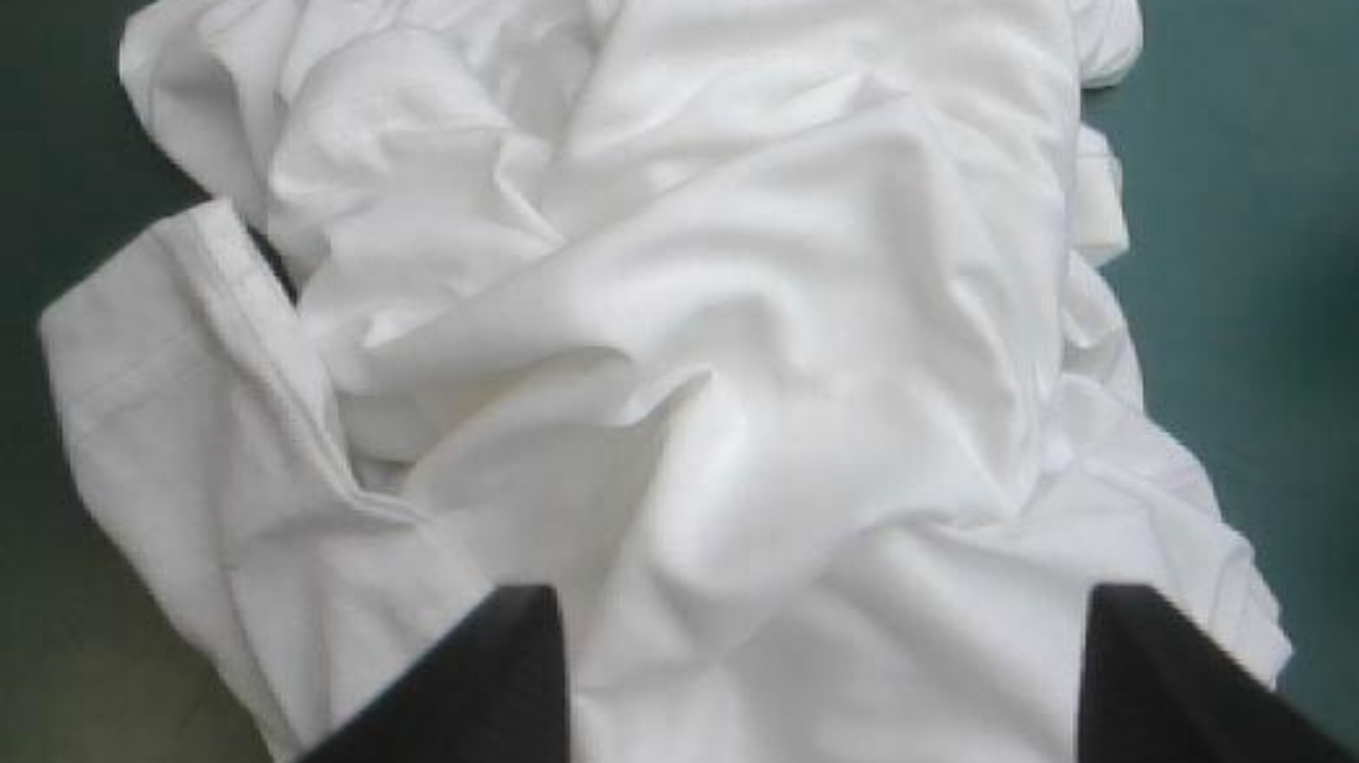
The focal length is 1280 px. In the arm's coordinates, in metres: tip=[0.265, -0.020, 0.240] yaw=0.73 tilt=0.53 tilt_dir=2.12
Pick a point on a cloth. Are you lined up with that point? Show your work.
Cloth: pixel (686, 204)
Spot straight below the gripper: (769, 616)
Gap right in the picture ≈ -0.013 m
Gap up in the picture ≈ 0.072 m
Picture right, in the arm's axes = (cos(yaw), sin(yaw)) = (cos(0.73), sin(0.73)) = (0.745, 0.667)
Picture up, in the arm's axes = (-sin(yaw), cos(yaw)) = (-0.667, 0.745)
Move = gap right × picture right + gap up × picture up = -0.013 × (0.745, 0.667) + 0.072 × (-0.667, 0.745) = (-0.058, 0.045) m
Goal = tip + move = (0.265, -0.020) + (-0.058, 0.045) = (0.207, 0.025) m
Length of the move = √((-0.058)² + 0.045²) = 0.073 m
Lined up (within 0.02 m)? 0.073 ≥ 0.02, so no
